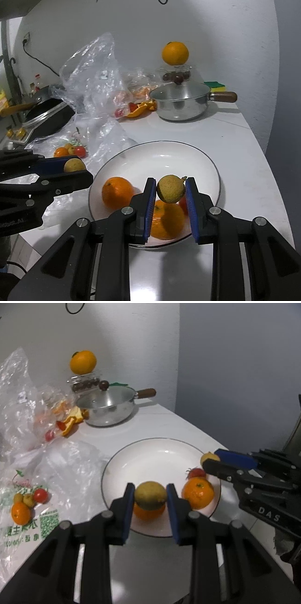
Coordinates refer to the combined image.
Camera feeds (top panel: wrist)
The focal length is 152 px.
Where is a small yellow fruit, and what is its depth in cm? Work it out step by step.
Location: (170, 188)
Edge pixels: (169, 203), (172, 174)
Apparent span = √((172 - 169)² + (203 - 174)²) = 29 px
Real span ≈ 2.4 cm
Depth = focal length × real span / apparent span = 152 × 2.4 / 29 = 12.6 cm
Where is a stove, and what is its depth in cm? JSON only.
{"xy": [47, 119], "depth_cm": 38.7}
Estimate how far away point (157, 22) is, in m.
0.488
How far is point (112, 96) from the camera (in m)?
0.407
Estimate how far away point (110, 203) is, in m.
0.164
